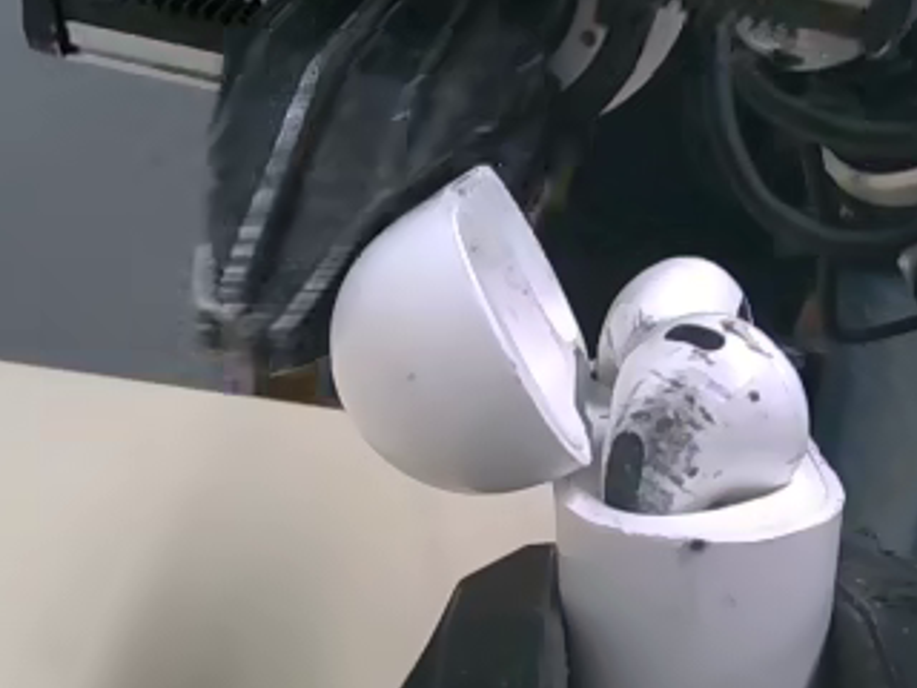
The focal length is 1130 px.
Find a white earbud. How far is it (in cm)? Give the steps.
Position in the image: (709, 402)
Edges: (611, 415), (806, 415)
Apparent size = 806 − 611 = 195 px
Physical size ≈ 1.3 cm
Distance from the camera = focal length × physical size / apparent size = 1130 × 1.3 / 195 = 7.5 cm
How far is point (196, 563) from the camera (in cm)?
38.2
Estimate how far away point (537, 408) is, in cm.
7.8
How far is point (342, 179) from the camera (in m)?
0.096
